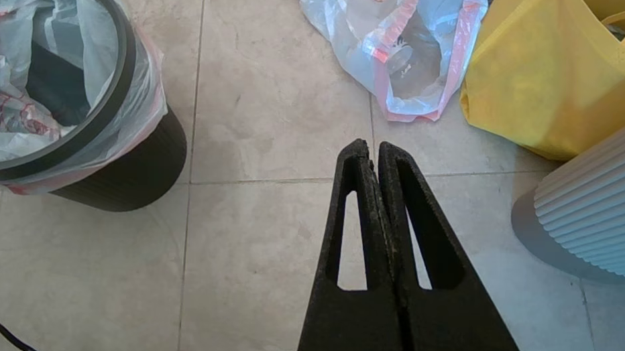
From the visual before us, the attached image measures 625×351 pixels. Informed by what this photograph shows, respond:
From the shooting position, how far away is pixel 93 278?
0.67 metres

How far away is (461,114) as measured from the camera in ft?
2.34

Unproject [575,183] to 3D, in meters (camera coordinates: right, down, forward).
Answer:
(0.302, 0.010, 0.475)

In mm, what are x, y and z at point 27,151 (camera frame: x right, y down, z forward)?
(-326, -28, 513)

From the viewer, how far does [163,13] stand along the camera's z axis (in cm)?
79.4

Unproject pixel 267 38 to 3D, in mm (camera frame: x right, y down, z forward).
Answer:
(-79, -242, 765)

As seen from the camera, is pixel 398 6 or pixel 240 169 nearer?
pixel 398 6

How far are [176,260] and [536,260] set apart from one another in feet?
1.82

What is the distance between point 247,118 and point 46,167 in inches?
13.16

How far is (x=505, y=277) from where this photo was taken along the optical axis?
642mm

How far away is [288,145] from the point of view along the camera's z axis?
2.388 feet

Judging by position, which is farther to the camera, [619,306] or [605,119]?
[619,306]

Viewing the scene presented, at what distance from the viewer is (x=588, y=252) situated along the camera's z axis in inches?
20.60

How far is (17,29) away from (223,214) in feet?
1.17

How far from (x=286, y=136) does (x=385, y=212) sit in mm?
637

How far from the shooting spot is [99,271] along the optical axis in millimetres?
676

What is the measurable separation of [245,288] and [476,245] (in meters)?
0.36

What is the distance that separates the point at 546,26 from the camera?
516 millimetres

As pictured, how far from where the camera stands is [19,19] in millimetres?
528

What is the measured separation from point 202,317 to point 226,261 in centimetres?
8.8
